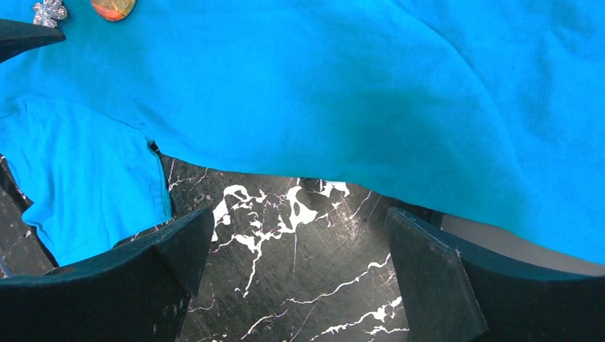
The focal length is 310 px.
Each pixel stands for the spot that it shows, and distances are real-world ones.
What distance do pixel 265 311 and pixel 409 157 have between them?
161mm

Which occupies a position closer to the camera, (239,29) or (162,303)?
(162,303)

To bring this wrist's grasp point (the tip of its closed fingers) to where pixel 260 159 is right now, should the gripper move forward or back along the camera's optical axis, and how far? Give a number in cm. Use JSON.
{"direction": "forward", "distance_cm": 7.2}

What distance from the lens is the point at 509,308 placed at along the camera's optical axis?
6.1cm

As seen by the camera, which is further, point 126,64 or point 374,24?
point 126,64

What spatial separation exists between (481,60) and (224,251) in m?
0.219

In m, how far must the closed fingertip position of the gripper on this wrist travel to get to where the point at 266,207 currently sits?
0.082

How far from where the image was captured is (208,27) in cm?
21.8

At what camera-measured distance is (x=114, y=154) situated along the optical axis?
10.21 inches

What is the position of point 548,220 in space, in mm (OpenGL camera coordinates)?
(105, -20, -131)

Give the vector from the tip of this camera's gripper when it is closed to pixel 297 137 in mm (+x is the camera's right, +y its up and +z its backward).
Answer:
(4, 43, -61)

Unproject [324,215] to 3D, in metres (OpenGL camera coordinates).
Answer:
(0.015, -0.029, -0.216)

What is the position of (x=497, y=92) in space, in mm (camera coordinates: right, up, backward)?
(107, 45, -169)

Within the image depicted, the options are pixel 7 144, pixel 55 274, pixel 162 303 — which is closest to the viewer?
pixel 55 274

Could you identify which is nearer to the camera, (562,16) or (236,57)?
(562,16)

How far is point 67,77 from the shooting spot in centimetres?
26.7

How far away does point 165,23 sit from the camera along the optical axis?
0.229m

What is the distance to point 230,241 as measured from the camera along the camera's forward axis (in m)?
0.243

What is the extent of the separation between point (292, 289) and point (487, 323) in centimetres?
17.9

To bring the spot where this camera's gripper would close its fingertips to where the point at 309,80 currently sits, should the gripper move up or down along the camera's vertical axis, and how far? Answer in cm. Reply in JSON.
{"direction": "up", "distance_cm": 7.9}

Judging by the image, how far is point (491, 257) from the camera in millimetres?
83

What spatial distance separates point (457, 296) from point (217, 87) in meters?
0.200

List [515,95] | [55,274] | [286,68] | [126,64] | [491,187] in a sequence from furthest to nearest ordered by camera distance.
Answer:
[126,64] → [286,68] → [515,95] → [491,187] → [55,274]

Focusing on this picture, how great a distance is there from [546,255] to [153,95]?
270mm

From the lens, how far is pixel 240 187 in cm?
23.3

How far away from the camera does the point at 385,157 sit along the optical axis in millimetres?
192

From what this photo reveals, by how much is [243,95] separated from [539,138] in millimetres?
179
